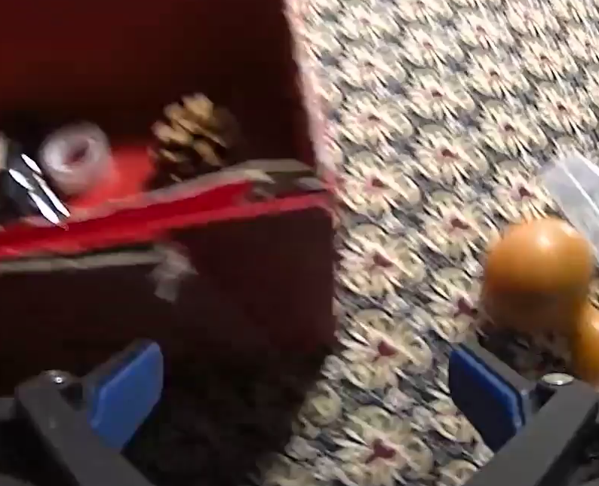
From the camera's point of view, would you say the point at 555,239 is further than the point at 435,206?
No

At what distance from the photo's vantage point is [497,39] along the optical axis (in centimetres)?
29.1

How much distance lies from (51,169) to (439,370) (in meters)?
0.20

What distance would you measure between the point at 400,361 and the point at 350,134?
4.46 inches

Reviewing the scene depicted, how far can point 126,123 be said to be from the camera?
0.930ft

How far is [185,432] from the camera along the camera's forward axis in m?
0.20

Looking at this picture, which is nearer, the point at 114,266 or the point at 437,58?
the point at 114,266

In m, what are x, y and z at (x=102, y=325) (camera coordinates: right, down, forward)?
(-0.063, 0.027, 0.173)

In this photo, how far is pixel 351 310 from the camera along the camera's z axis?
0.717 feet

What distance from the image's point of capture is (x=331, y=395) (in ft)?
0.66

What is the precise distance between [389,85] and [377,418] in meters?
0.17

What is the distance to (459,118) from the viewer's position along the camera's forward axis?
10.35 inches

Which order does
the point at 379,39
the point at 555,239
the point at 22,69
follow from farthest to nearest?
the point at 379,39, the point at 22,69, the point at 555,239

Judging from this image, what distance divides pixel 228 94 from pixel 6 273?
0.563 feet

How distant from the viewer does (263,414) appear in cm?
20.0

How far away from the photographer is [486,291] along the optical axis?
186mm

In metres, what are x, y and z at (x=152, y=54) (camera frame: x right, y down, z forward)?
(-0.075, -0.095, 0.268)

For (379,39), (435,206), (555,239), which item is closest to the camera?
(555,239)

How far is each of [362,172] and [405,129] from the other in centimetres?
3.3

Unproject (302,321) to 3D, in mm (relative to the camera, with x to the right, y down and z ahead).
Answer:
(1, 27, 189)

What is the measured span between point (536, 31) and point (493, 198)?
129 millimetres

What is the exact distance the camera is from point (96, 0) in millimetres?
243

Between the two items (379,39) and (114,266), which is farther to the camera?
(379,39)
